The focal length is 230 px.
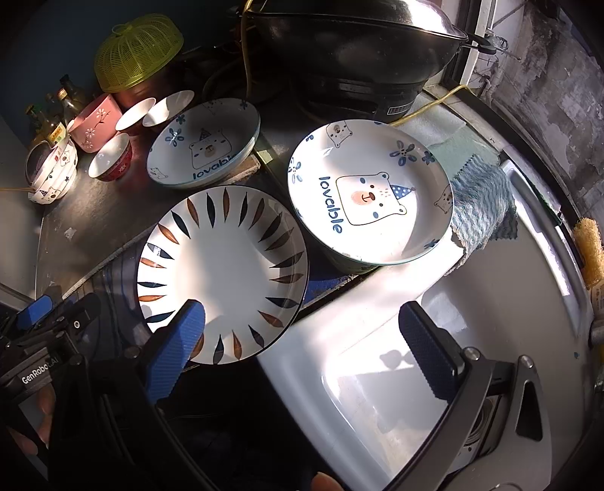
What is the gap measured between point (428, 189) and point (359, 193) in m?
0.09

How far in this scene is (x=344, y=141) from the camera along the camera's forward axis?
0.27 metres

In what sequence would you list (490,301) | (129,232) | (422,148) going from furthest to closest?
(490,301)
(129,232)
(422,148)

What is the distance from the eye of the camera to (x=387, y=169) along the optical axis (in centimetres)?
25.9

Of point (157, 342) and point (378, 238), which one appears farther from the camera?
point (378, 238)

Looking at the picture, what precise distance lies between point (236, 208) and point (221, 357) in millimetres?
167

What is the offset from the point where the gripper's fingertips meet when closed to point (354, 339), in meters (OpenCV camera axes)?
(0.052, 0.059, 0.074)

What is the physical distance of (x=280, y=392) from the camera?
184 mm

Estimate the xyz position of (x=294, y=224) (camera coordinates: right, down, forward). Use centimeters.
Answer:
(-0.4, -1.6, 23.3)

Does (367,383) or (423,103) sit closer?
(367,383)

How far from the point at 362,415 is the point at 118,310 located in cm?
31.8

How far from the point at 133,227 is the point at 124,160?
0.14m

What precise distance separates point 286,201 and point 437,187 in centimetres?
18.5

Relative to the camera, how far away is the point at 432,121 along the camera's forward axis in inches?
11.70

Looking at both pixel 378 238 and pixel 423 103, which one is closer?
pixel 378 238

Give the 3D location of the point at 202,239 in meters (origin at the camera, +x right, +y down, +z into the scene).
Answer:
(-0.115, -0.001, 0.261)

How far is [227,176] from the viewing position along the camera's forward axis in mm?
295

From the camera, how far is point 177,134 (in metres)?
0.32

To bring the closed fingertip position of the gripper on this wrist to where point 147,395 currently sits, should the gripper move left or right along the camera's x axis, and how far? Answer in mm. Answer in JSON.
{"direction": "left", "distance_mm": 46}

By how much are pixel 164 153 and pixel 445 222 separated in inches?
15.75

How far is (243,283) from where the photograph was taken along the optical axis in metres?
0.24

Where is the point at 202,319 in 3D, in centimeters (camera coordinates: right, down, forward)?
(-4.8, 4.0, 10.4)

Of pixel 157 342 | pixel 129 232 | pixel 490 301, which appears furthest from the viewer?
pixel 490 301

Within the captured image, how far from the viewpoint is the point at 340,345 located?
202 mm

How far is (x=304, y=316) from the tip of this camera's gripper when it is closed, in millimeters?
102

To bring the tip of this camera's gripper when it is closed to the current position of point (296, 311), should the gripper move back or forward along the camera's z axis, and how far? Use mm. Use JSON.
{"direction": "forward", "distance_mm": 65}

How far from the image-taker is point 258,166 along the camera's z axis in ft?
0.98
